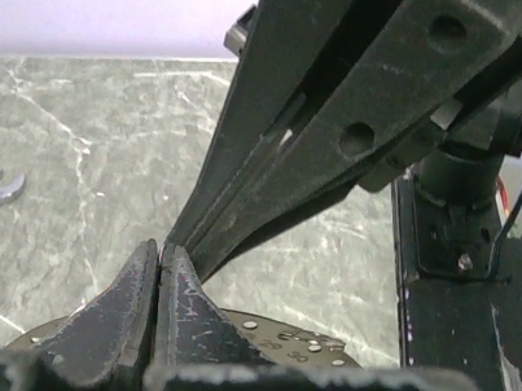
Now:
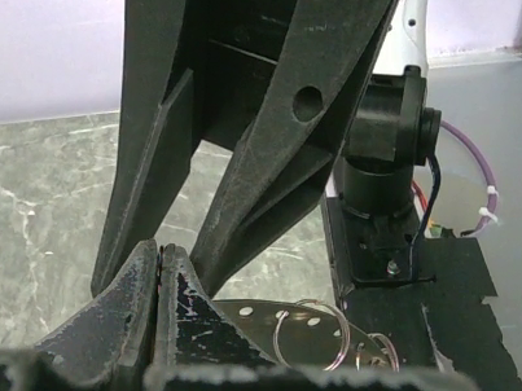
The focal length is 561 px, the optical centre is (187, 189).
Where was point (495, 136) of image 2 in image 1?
out of view
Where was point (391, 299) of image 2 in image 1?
[458, 295]
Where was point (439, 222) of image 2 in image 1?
[520, 222]
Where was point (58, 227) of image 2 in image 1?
[113, 169]
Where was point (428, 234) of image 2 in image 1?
[508, 233]
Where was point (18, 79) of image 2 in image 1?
[87, 13]
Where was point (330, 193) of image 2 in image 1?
[405, 175]
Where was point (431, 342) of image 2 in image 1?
[498, 347]
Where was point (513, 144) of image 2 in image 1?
out of view
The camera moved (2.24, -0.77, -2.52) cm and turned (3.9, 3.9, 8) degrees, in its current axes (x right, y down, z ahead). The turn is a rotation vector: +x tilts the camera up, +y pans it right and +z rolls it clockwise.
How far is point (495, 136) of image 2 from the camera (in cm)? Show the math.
Match in image 1: out of view, so can't triangulate
Depth by eye ≈ 60.1 cm
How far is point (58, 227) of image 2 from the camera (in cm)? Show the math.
Match in image 1: (113, 169)
Lens distortion: small
With the camera's turn undone = (113, 169) rotated by (-3.9, -3.9, -8) degrees = (74, 220)
Disparity in x = 74 − 58 = 16 px
Pixels from centre = 74 − 187 = -113 px
Depth = (focal length × move right − pixels from centre × move ahead) ÷ disparity = (561 × 2.24 − (-113) × (-2.52)) ÷ 16 = (1256.64 − 284.76) ÷ 16 = 971.88 ÷ 16 = 60.7 cm
